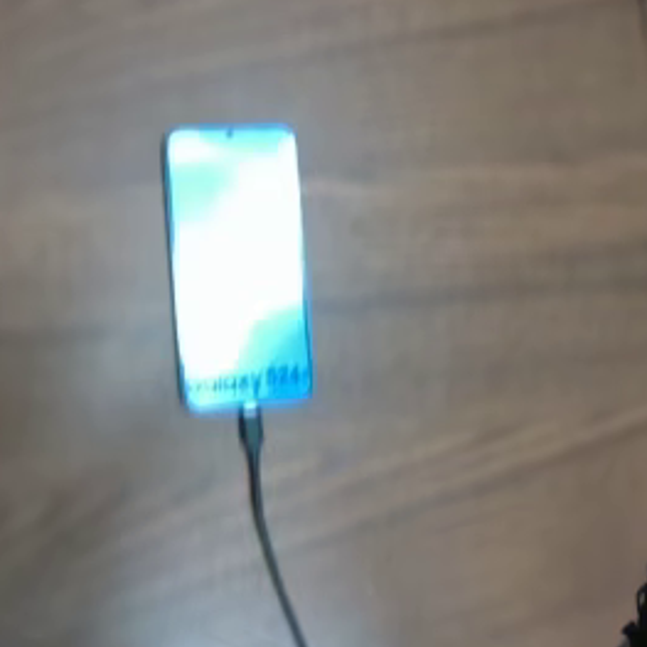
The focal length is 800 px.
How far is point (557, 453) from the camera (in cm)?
49.8
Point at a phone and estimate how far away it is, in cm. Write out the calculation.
Position in the image: (234, 266)
Edges: (226, 125), (249, 407)
Span in the image = sqrt((249 - 226)^2 + (407 - 125)^2) = 283 px
Real span ≈ 16.0 cm
Distance = focal length * real span / span in the image = 800 * 16.0 / 283 = 45.2 cm
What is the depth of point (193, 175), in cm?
45.0
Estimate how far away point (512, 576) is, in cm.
48.6
